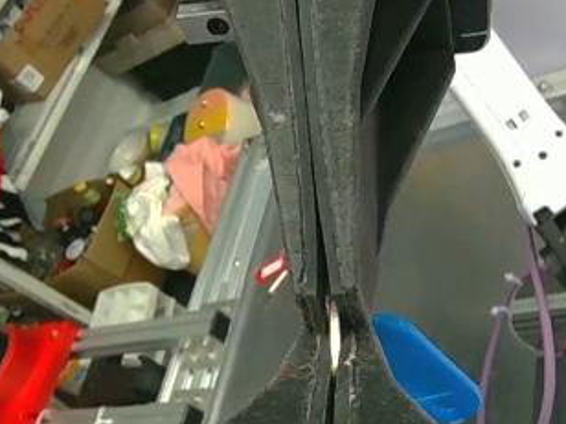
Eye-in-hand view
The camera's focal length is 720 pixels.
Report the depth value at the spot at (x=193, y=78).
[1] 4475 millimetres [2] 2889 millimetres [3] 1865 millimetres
[2] 2889 millimetres
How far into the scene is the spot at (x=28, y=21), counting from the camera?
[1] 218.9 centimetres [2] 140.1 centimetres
[1] 218.9 centimetres
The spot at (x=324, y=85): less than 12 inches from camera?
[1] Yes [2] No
[1] Yes
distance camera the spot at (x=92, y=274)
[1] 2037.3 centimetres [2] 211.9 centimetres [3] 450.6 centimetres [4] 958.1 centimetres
[2] 211.9 centimetres
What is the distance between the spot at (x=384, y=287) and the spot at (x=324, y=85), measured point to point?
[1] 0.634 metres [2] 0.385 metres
[1] 0.634 metres
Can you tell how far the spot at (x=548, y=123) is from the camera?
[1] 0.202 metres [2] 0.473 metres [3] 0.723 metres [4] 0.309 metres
[2] 0.473 metres
